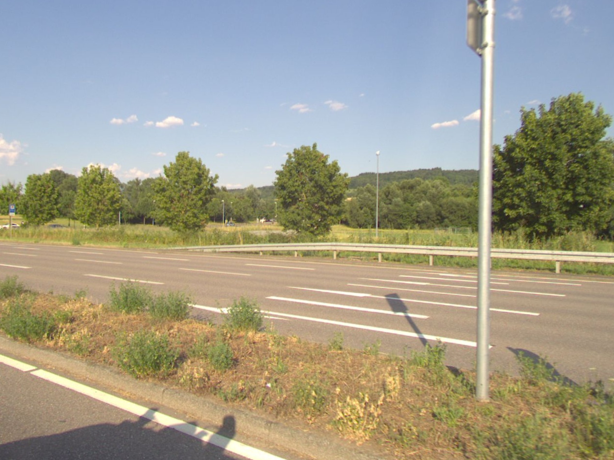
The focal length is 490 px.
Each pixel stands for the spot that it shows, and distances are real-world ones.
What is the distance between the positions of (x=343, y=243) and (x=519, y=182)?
34.5 ft

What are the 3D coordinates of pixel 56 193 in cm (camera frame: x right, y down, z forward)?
(-3490, -493, 6371)

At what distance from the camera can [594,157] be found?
27525 millimetres

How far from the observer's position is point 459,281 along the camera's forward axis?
14.8 meters

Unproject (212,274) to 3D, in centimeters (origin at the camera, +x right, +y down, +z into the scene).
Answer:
(-285, 130, 1443)

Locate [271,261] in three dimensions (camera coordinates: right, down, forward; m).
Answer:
(-1.60, 1.36, 21.94)

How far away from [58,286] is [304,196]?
97.3 ft

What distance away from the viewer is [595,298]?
11.7 meters

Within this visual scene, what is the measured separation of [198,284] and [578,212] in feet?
83.4

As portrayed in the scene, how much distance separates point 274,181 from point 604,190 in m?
21.0

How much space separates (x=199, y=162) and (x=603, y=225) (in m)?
33.1

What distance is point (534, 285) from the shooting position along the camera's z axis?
14.4 meters

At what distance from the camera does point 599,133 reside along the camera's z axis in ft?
91.0

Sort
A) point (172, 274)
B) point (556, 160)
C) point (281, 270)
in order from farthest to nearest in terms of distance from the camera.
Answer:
point (556, 160) > point (281, 270) > point (172, 274)

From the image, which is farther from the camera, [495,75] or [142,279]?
[142,279]

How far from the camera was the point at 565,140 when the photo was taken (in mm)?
27327

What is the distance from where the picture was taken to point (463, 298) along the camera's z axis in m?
10.5

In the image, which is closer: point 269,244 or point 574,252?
point 574,252

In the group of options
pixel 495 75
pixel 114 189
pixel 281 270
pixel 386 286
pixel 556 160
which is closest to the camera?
pixel 495 75

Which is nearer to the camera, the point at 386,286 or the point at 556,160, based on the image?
the point at 386,286

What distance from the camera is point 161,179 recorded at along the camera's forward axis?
4699 centimetres

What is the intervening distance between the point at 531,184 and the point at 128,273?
22.6 meters

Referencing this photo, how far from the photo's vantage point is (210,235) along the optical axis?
30.8 metres
